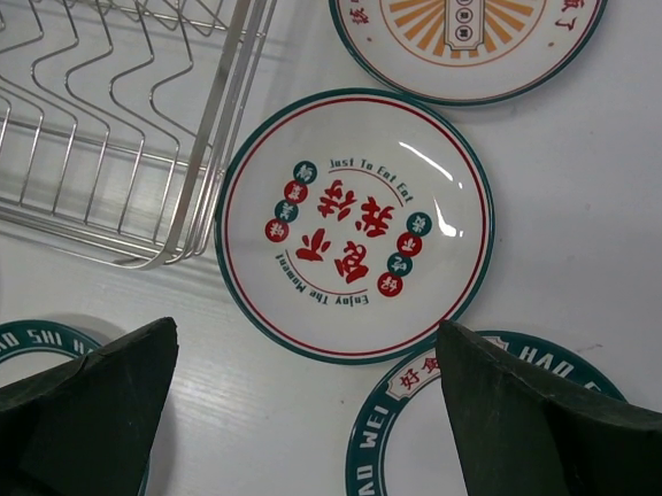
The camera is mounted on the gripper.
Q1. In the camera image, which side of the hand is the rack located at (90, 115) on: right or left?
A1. Left.

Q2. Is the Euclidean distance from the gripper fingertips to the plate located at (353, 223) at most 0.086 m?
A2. No.

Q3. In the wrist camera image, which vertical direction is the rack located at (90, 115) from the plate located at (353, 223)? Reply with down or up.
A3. Up.

